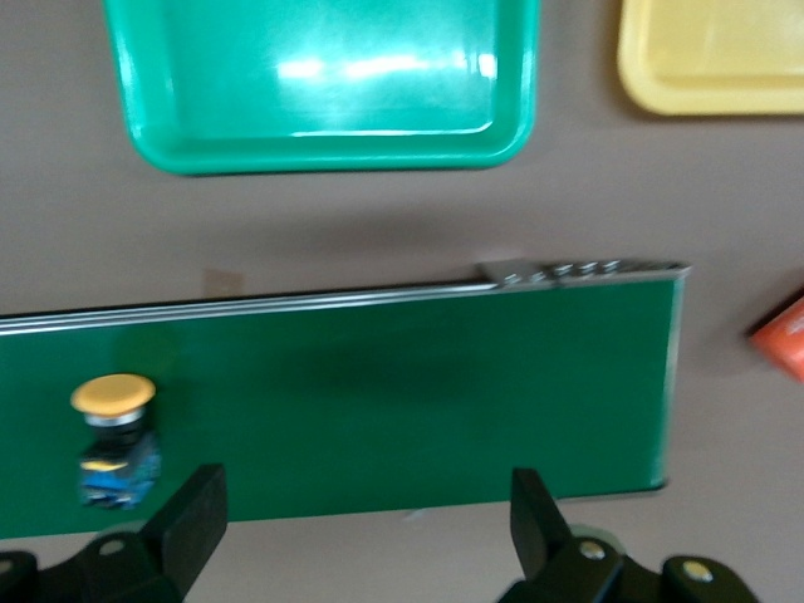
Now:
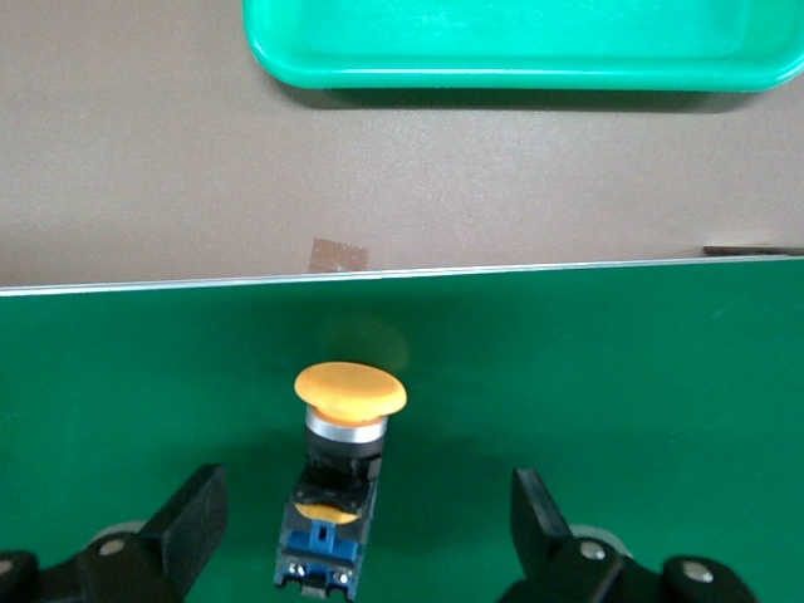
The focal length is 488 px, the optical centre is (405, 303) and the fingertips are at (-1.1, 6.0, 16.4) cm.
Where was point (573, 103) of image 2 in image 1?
[371, 171]
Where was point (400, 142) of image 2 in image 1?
[255, 201]
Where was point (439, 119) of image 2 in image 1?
[281, 185]
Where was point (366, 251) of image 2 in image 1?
[243, 276]
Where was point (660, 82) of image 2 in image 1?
[420, 164]
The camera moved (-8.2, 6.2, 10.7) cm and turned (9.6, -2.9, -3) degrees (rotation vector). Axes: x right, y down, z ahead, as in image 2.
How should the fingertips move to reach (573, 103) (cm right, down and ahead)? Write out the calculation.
Match in image 1: (371, 171)
Lens distortion: small
Without the rotation = (371, 171) rotated by (-9.6, 2.9, 3) degrees = (401, 255)
Disparity in x = 401 - 573 = -172 px
Pixels from centre = 401 - 405 = -4 px
Depth = (focal length × move right - pixels from centre × move ahead) / disparity = (488 × (-8.2) - (-4) × 10.7) / (-172) = (-4001.6 - (-42.8)) / (-172) = -3958.8 / (-172) = 23.0 cm
Right of the camera = (x - centre x) × depth / focal length = (573 - 405) × 23.0 / 488 = 7.9 cm
Down from the camera = (y - centre y) × depth / focal length = (103 - 303) × 23.0 / 488 = -9.4 cm
Offset = (right, down, depth) - fingertips = (7.9, -9.4, 23.0) - (-1.1, 6.0, 16.4) = (9.0, -15.4, 6.6) cm
Between the fingers? no
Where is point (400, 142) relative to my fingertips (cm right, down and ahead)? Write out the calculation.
Match in image 1: (255, 201)
Lens distortion: small
Without the rotation = (255, 201) rotated by (-9.6, 2.9, 3) degrees = (288, 278)
Disparity in y = 278 - 142 = 136 px
Pixels from centre = 278 - 303 = -25 px
Depth = (focal length × move down - pixels from centre × move ahead) / disparity = (488 × 6.2 - (-25) × 10.7) / 136 = (3025.6 - (-267.5)) / 136 = 3293.1 / 136 = 24.2 cm
Right of the camera = (x - centre x) × depth / focal length = (400 - 405) × 24.2 / 488 = -0.2 cm
Down from the camera = (y - centre y) × depth / focal length = (142 - 303) × 24.2 / 488 = -8.0 cm
Offset = (right, down, depth) - fingertips = (-0.2, -8.0, 24.2) - (-1.1, 6.0, 16.4) = (0.9, -14.0, 7.8) cm
Between the fingers? no
